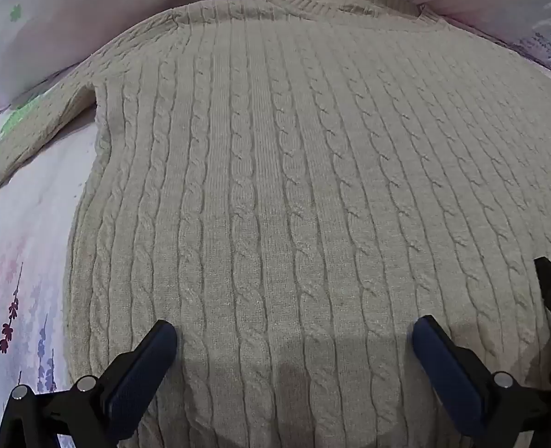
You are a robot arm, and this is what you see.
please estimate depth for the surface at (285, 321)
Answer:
roughly 10.3 centimetres
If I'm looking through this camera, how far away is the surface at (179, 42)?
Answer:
roughly 20.7 centimetres
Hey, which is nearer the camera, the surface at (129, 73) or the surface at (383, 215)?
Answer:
the surface at (383, 215)
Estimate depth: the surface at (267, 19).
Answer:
roughly 22.9 centimetres
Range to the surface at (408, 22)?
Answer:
roughly 23.4 centimetres
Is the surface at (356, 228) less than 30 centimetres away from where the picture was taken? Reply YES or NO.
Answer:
YES
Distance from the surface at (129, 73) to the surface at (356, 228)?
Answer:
roughly 21.1 centimetres
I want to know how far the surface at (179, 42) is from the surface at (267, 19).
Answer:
roughly 8.9 centimetres
